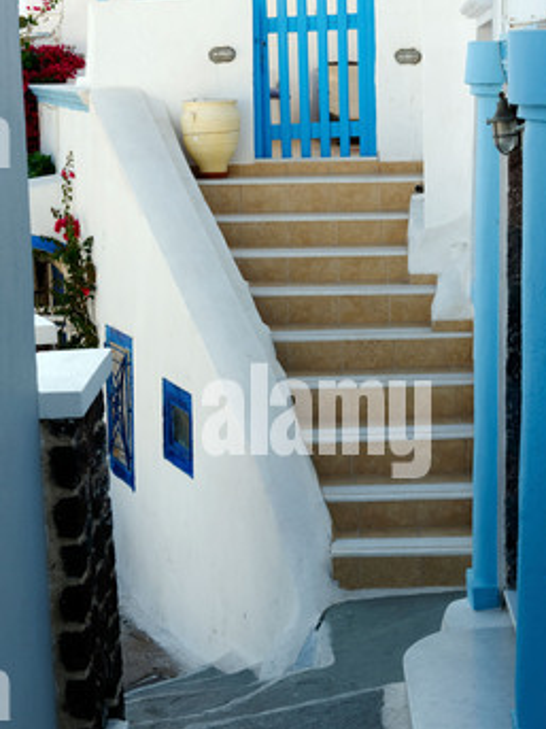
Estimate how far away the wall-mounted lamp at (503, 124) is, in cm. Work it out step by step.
Opposite edges: (499, 93), (516, 148)
Real span ≈ 23.8 cm
Span in pixels = √((516 - 499)² + (148 - 93)²) = 58 px
Focal length ≈ 1550 px
Depth = focal length · real span / span in pixels = 1550 · 23.8 / 58 = 636.0 cm
